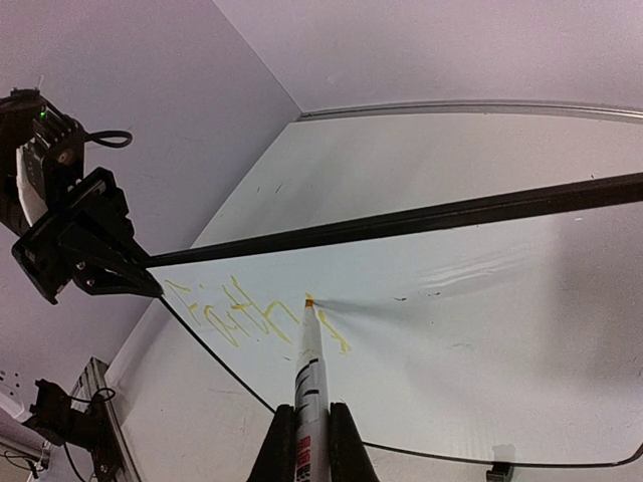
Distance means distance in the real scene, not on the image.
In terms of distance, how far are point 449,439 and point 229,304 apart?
0.164 meters

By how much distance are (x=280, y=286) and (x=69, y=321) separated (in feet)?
2.143

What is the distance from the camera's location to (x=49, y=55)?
435mm

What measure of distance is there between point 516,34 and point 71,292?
2.806 feet

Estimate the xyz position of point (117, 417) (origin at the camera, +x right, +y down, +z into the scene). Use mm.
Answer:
(-352, 313, 495)

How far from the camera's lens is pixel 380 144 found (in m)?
0.528

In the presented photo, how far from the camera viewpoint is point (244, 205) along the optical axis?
660mm

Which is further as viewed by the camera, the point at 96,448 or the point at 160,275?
the point at 96,448

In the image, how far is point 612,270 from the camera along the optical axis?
7.6 cm

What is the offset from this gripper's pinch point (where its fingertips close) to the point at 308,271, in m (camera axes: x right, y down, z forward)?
(-0.004, -0.040, 0.040)

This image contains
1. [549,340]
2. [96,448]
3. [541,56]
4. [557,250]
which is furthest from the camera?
[96,448]

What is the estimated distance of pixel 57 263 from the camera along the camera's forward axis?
0.202 metres

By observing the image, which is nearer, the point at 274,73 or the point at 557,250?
the point at 557,250

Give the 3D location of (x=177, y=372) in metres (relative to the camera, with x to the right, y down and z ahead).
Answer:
(-0.209, 0.198, 0.475)

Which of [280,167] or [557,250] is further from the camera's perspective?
[280,167]

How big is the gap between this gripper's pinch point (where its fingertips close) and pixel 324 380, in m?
0.013

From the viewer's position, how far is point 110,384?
569 millimetres

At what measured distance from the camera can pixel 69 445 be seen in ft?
1.635

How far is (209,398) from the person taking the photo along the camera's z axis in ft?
1.334

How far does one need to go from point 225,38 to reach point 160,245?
468 mm

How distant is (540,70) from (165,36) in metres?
0.665

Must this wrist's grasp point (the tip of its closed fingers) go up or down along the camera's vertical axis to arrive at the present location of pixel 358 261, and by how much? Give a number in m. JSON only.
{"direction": "up", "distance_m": 0.045}

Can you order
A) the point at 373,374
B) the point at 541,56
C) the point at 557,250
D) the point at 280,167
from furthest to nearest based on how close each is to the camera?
the point at 280,167
the point at 541,56
the point at 373,374
the point at 557,250

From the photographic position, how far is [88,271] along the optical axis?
8.65 inches

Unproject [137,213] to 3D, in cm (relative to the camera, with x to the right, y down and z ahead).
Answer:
(-34.9, -5.7, 62.1)

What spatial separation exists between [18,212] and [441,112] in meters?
0.564

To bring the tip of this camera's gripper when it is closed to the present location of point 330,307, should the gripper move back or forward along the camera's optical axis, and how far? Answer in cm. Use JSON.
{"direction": "forward", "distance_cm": 4.9}
